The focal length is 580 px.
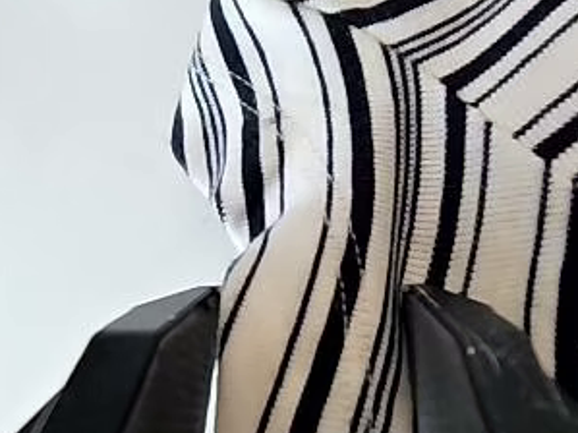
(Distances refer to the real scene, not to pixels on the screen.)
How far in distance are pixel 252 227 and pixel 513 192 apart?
0.159 feet

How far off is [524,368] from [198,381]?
0.144 feet

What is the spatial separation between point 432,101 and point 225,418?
6.8cm

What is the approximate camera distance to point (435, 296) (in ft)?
0.276

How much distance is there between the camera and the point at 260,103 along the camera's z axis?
0.398 feet

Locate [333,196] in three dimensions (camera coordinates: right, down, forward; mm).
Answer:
(8, -3, 104)

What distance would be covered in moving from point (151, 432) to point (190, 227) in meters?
0.074

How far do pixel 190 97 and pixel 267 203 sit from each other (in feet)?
0.112

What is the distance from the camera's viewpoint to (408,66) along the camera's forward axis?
0.115 m

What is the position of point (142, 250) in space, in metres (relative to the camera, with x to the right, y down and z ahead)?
(-0.035, 0.008, 0.142)

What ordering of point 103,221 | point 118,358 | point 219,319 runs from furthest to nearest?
point 103,221, point 219,319, point 118,358

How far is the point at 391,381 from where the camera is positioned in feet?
0.298

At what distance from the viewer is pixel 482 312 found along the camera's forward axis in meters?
0.078

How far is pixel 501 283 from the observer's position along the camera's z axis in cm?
9.3

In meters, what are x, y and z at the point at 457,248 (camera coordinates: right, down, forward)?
(0.029, 0.005, 0.098)

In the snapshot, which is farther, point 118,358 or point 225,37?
point 225,37

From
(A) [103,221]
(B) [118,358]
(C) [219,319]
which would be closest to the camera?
(B) [118,358]

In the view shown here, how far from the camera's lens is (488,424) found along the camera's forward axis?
0.191 feet

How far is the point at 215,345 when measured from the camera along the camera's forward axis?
0.296 ft

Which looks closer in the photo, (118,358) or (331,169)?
(118,358)

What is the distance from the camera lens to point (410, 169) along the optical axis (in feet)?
0.346

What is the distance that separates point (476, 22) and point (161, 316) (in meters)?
0.082
